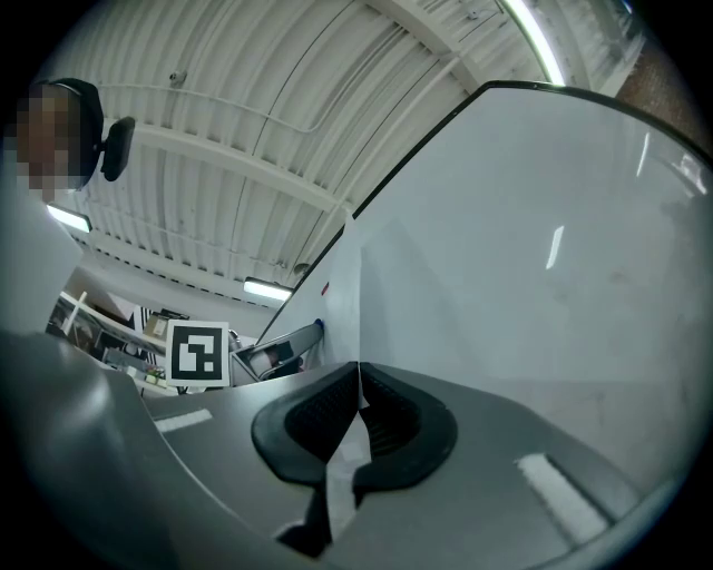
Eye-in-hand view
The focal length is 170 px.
Who's farther from the camera here, the spot at (246, 237) or the spot at (488, 244)?
the spot at (246, 237)
How far off is the spot at (398, 204) from whoever took this picture?
about 20.7 centimetres
I need to know if the spot at (447, 278) is closer than 5 centimetres to the camera.
no
So how far away from us is the spot at (285, 160) in this picture?
about 112.4 centimetres
Depth estimate for the spot at (466, 156), please.
about 14.0 centimetres
i need the depth for the spot at (248, 140)
about 94.5 centimetres
